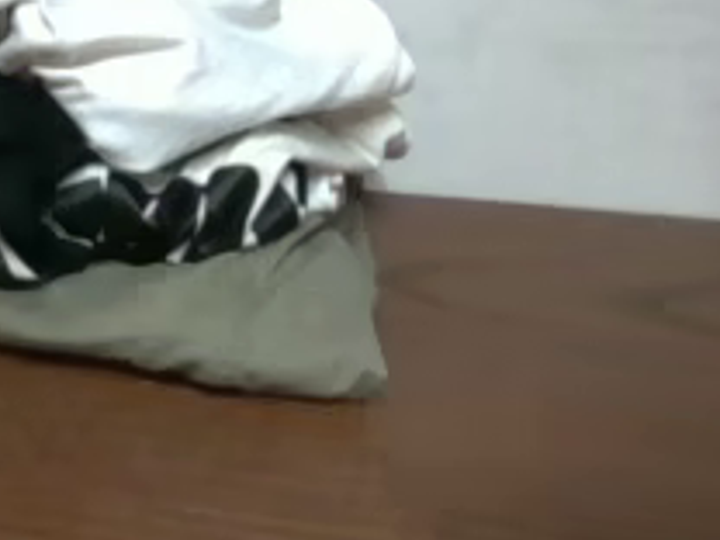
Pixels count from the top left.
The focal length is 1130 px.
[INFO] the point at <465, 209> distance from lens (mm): 618
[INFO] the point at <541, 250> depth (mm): 586
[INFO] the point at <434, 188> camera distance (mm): 626
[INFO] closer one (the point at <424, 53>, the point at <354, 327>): point at <354, 327>
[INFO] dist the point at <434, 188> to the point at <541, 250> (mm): 72
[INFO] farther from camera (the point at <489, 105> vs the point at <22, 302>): point at <489, 105>
